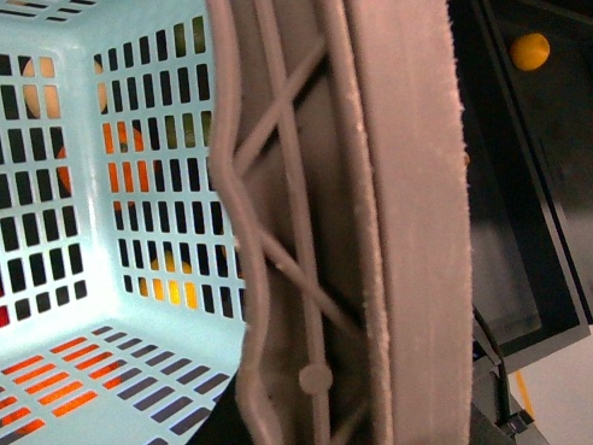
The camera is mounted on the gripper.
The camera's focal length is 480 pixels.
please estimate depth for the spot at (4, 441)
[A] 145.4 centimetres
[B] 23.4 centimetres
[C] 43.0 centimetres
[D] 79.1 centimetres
B
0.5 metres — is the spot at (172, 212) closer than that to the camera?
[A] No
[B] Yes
B
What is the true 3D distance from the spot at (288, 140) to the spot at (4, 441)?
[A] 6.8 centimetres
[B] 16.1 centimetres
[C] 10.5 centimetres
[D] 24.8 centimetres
D
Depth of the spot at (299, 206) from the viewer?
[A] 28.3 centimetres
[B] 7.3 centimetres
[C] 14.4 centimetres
B
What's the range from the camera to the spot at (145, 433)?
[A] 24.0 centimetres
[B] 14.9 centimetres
A
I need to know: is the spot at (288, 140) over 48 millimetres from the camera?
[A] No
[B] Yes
B
